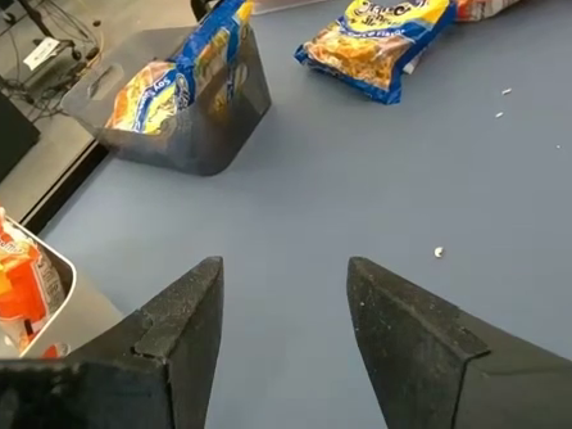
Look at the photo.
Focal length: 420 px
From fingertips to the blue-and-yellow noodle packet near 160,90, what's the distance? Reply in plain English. Straight-line range from the fingertips to the blue-and-yellow noodle packet near 160,90: 39.5 centimetres.
